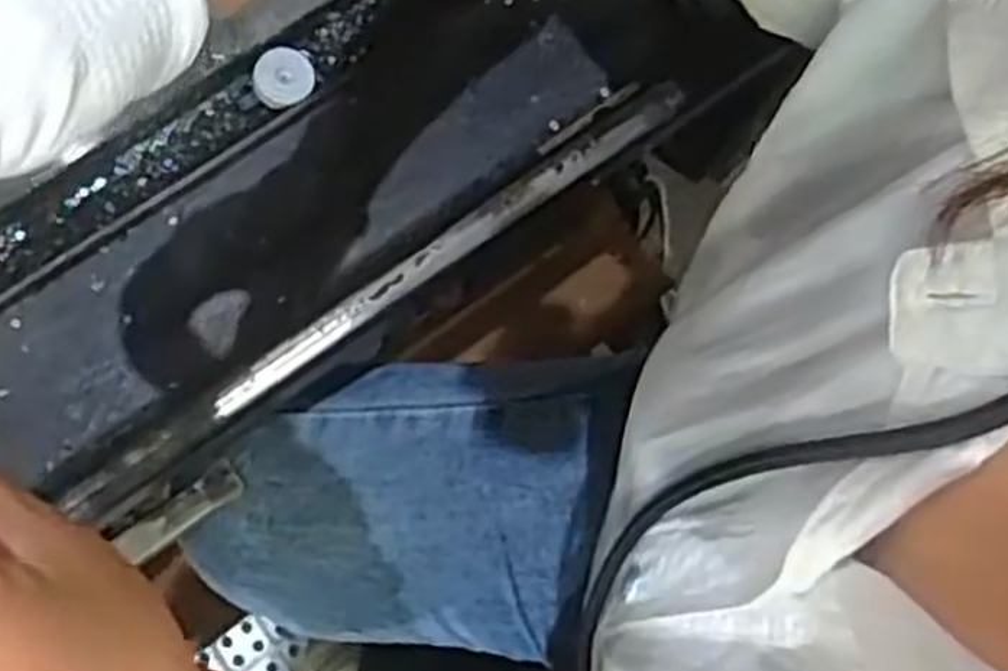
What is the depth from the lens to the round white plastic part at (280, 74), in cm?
54.5
